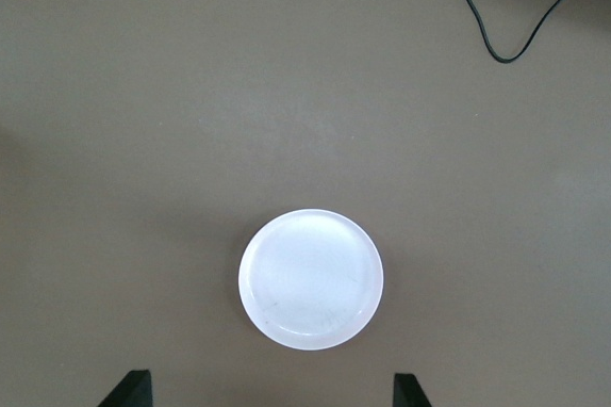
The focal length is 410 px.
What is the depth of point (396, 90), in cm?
51.8
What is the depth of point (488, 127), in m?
0.527
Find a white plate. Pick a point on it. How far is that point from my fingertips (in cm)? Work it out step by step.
Where the fingertips would meet: at (276, 383), depth ≈ 16.4 cm
White plate: at (312, 274), depth ≈ 53.9 cm
Forward = object depth − fingertip depth = 53.9 − 16.4 = 37.5 cm
Right of the fingertips ≈ 2.2 cm
Down from the fingertips ≈ -0.6 cm
Straight-line distance = √(forward² + right² + down²) = √(37.5² + 2.2² + (-0.6)²) = 37.6 cm
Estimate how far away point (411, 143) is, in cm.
52.7
